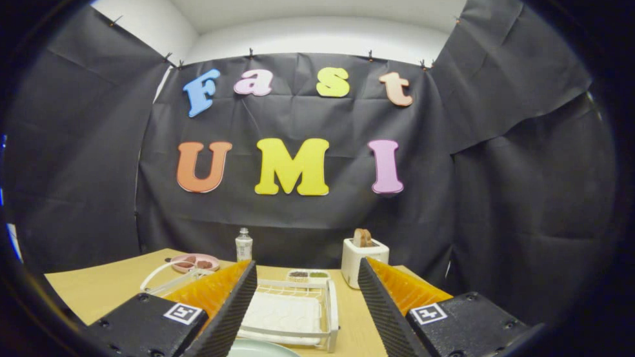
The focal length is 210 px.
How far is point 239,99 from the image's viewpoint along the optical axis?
0.954 meters

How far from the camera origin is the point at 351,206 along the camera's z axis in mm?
893

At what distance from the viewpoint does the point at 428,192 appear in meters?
0.915

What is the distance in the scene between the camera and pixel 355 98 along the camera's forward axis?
98.2cm

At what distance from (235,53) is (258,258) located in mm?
1407

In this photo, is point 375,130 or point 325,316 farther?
point 375,130

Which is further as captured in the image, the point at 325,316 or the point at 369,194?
the point at 369,194

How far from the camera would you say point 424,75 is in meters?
1.013

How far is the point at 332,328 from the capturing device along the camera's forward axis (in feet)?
0.814

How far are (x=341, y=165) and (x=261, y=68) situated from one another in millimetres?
780

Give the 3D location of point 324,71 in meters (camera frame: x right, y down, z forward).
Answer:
(0.041, -0.667, 0.994)

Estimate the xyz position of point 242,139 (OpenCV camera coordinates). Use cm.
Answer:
(-35.3, -21.4, 92.1)

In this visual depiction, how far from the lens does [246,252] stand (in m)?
0.642

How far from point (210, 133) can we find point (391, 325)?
1.074 m

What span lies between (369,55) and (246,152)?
0.983m

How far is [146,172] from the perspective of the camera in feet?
2.665

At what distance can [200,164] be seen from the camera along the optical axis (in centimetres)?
88.7

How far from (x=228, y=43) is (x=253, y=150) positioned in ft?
3.429

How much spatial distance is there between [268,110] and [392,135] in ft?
2.039

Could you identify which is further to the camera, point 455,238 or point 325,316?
point 455,238

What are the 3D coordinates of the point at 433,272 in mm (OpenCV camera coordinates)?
(615, 563, 856)
